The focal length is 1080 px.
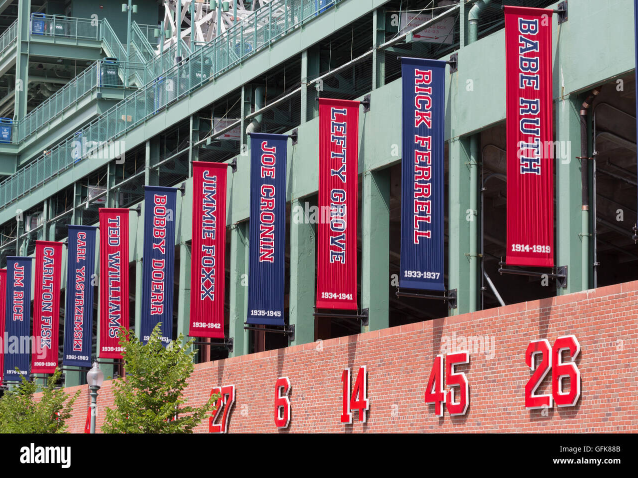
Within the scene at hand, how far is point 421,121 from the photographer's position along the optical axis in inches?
870

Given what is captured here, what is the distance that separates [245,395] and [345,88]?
862 centimetres

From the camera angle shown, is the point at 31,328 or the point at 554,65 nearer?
the point at 554,65

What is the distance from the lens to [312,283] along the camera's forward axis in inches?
1097

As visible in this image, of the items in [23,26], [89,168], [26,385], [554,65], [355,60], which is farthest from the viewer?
[23,26]

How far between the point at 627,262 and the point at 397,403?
48.7 feet

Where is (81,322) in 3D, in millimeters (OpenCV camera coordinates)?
(-8175, 2872, 37384)

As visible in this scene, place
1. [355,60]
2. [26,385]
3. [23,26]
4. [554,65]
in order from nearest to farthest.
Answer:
[554,65]
[355,60]
[26,385]
[23,26]

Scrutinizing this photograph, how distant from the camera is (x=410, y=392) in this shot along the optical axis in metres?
21.5

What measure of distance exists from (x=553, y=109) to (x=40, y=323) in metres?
25.8

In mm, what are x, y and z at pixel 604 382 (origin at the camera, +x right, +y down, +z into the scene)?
(4340, 2189, 16495)

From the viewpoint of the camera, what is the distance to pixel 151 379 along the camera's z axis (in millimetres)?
23223

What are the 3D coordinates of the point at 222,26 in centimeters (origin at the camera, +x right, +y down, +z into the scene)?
(-428, -944, 4807)

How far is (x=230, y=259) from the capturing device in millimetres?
32191

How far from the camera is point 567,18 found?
64.1ft

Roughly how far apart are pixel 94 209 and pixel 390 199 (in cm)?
1850

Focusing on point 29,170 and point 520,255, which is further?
point 29,170

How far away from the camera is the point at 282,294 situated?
27.4 m

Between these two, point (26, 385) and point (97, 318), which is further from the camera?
point (97, 318)

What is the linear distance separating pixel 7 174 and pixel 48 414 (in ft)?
96.5

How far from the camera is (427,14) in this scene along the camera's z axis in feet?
87.4

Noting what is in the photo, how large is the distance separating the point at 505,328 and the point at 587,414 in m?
2.59
